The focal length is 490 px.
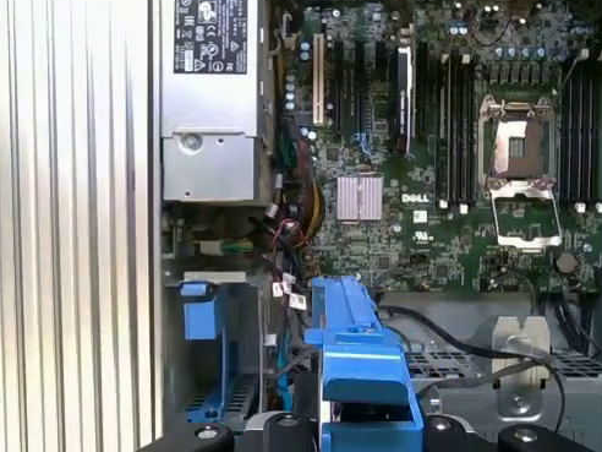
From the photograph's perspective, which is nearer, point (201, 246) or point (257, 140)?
point (257, 140)

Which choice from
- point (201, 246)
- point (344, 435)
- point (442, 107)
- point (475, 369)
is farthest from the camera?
point (442, 107)

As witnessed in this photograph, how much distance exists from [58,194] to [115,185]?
0.208ft

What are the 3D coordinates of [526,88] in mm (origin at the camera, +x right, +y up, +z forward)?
(228, 138, 486)

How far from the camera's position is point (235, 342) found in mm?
427

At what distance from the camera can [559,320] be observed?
1.645 ft

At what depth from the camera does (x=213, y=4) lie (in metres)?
0.34

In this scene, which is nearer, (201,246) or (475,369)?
(201,246)

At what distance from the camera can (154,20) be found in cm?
33.7

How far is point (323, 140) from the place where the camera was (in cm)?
48.8

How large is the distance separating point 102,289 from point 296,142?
0.27m

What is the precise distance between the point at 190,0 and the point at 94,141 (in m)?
0.24

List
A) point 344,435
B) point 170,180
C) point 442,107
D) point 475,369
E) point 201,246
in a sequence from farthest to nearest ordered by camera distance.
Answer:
point 442,107, point 475,369, point 201,246, point 170,180, point 344,435

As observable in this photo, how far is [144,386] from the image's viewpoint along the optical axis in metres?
0.52

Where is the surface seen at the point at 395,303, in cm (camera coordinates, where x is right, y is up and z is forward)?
(9.9, -8.0, 49.9)

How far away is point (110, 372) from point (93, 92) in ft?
0.99

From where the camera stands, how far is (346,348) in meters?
0.12

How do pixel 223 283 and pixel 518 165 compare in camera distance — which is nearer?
pixel 223 283

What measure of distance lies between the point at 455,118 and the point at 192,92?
0.887 ft

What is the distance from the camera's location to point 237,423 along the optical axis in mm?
371

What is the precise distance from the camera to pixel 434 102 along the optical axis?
485mm

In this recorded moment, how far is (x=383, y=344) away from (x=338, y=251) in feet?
1.20

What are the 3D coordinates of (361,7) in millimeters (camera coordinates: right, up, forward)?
(61, 217, 489)
